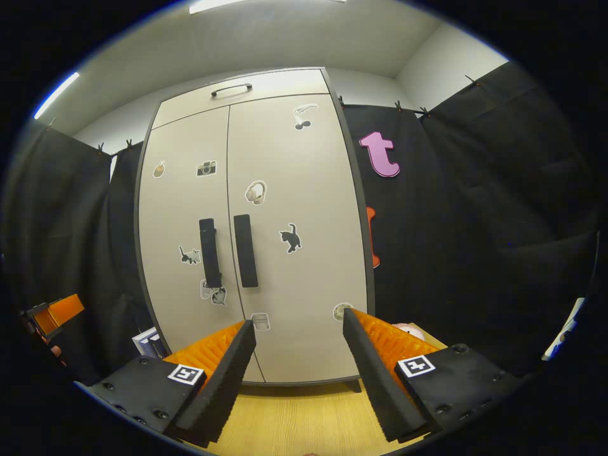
**What's the z-distance of the spot at (425, 313) from the camera (millimeters)?**
824 mm.

**Which is closer: the spot at (232, 356), the spot at (330, 128)?**
The spot at (232, 356).

**With the spot at (305, 199) as zero, what's the depth of the spot at (436, 132) (millimeters)?**
463 mm.

**How far off is the spot at (162, 126) from whoever took this picture (millimeters)?**
401 mm.

**What depth would a depth sensor at the camera report for the spot at (330, 228) (millimeters)?**
385 mm.

